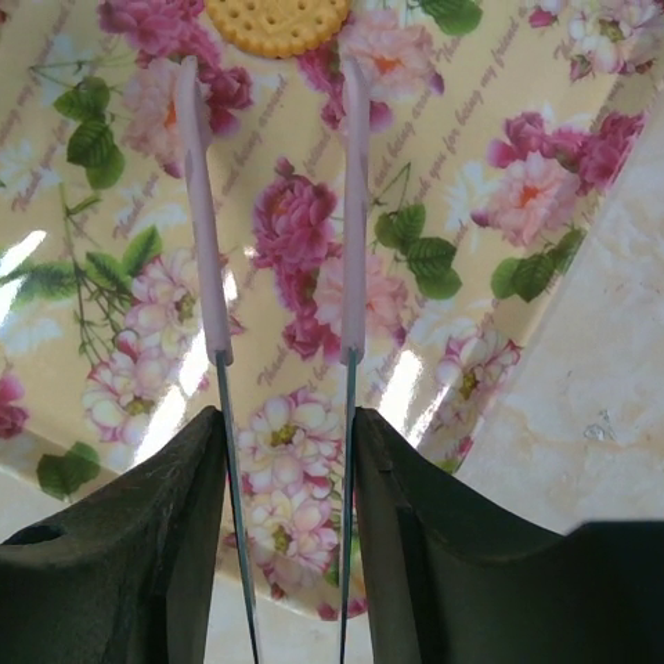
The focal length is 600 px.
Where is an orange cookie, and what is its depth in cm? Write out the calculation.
Position in the image: (277, 28)
Edges: (217, 29), (339, 29)
Span in the image = 339 − 217 = 122 px
True span ≈ 3.8 cm
Depth = focal length × true span / span in the image = 600 × 3.8 / 122 = 18.7 cm
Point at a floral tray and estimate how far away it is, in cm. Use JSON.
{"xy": [4, 311], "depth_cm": 20.5}
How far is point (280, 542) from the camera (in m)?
0.215
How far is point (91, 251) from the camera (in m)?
0.203
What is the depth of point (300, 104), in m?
0.200
